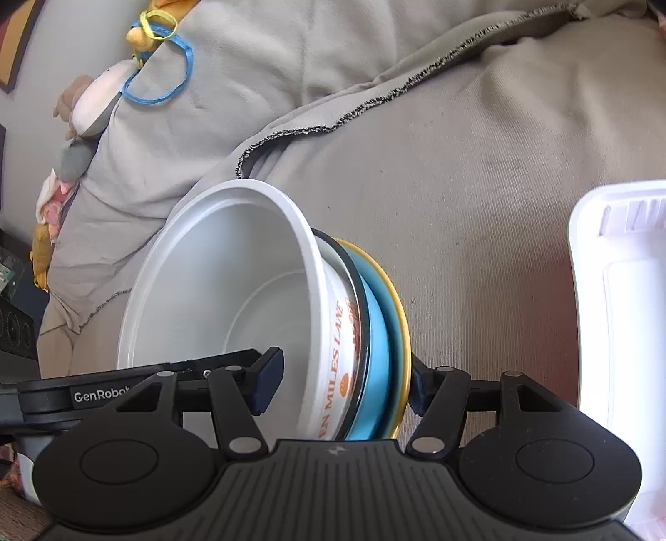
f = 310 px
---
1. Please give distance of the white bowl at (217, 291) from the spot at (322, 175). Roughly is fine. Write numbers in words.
Two hundred seven millimetres.
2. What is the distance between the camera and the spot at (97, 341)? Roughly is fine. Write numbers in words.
Six hundred seventy-seven millimetres.
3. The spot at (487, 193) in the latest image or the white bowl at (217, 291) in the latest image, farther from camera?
The spot at (487, 193) in the latest image.
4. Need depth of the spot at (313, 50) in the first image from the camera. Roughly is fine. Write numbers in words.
Three hundred forty millimetres.
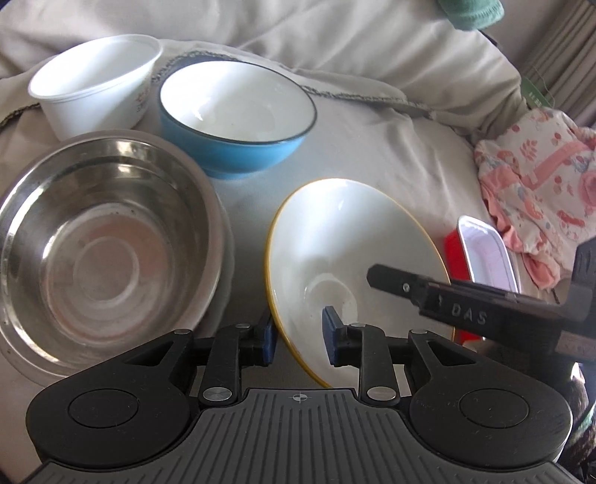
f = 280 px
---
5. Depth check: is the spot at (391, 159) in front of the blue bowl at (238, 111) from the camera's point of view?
Nope.
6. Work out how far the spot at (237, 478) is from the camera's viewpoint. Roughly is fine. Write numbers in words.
Thirty-six millimetres.
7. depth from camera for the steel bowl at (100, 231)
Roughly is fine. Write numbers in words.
One hundred seventy-four millimetres.
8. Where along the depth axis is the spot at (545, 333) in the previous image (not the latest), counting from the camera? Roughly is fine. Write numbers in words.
One hundred thirty millimetres.
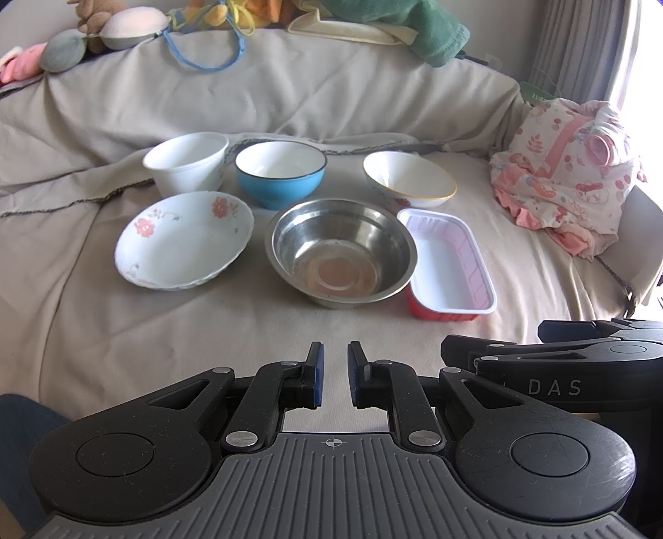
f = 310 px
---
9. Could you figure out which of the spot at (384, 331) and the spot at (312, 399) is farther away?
The spot at (384, 331).
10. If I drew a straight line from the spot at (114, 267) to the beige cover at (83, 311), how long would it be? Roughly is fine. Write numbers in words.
Eighty-three millimetres.
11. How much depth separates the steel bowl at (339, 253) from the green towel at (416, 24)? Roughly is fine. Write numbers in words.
Ninety-six millimetres.
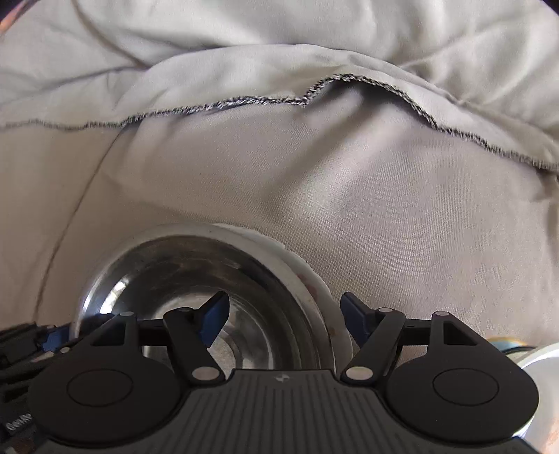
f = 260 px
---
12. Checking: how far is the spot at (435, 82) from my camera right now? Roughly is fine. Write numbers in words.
Two hundred seventy-six millimetres.
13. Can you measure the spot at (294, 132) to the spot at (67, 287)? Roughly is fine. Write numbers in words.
Two hundred ninety-one millimetres.
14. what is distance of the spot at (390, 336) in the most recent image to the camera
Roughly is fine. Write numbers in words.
Seventy-three millimetres.
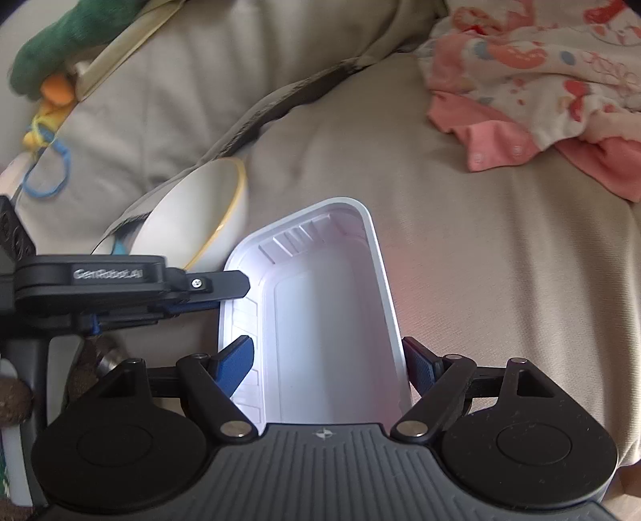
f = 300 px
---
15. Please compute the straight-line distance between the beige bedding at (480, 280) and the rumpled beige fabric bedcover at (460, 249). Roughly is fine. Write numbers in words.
Twenty-eight millimetres.
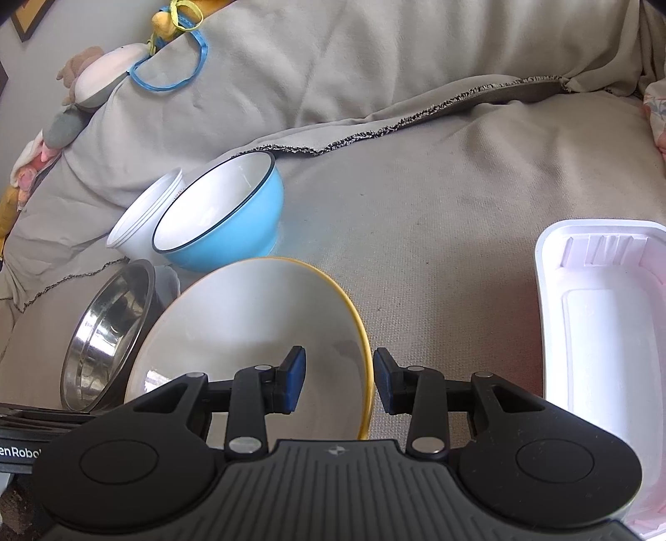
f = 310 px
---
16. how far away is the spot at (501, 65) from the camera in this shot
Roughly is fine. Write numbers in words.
Three hundred twenty-seven millimetres.
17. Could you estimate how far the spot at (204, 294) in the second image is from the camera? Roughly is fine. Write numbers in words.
One hundred thirty-three millimetres.
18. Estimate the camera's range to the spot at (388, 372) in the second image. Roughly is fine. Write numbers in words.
Sixty-nine millimetres.
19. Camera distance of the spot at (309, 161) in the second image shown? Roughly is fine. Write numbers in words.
Two hundred ninety-seven millimetres.
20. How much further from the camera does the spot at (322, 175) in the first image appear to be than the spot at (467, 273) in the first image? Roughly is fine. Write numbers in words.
One hundred forty-three millimetres.
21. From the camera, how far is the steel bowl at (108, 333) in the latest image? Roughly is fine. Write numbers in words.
Two hundred eighty-three millimetres.
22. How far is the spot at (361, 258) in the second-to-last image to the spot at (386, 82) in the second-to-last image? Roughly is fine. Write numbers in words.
Three hundred six millimetres.
